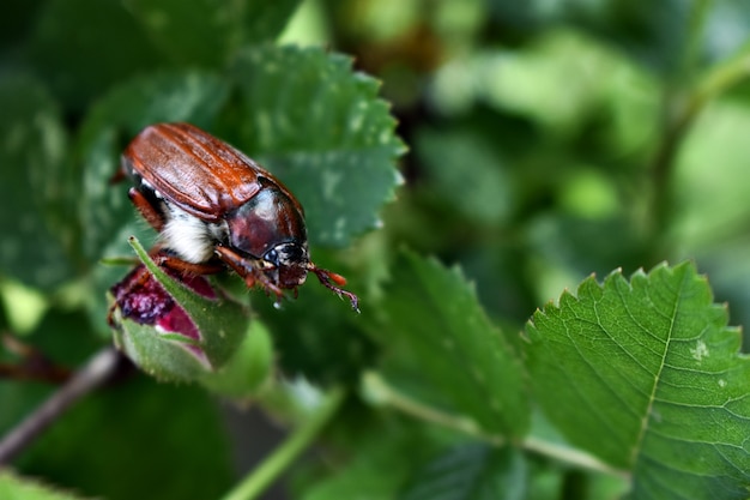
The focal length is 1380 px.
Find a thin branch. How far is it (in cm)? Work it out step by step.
Pixel: (475, 432)
Edges: (364, 389), (625, 477)
Size in the image = sqrt((625 - 364)^2 + (477 - 389)^2) = 275 px
True size: about 3.2 cm
Depth = focal length * true size / size in the image = 1380 * 3.2 / 275 = 16.1 cm
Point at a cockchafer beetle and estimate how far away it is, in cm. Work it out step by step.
Pixel: (221, 210)
Edges: (129, 145), (357, 311)
Size in the image = sqrt((357 - 129)^2 + (311 - 145)^2) = 282 px
True size: about 2.7 cm
Depth = focal length * true size / size in the image = 1380 * 2.7 / 282 = 13.2 cm
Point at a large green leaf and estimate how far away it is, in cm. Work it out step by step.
Pixel: (319, 134)
Edges: (266, 46), (374, 226)
Size in the image = sqrt((374 - 266)^2 + (226 - 46)^2) = 210 px
True size: about 2.2 cm
Depth = focal length * true size / size in the image = 1380 * 2.2 / 210 = 14.5 cm
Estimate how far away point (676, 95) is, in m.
0.20
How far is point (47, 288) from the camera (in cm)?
16.9
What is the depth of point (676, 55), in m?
0.20
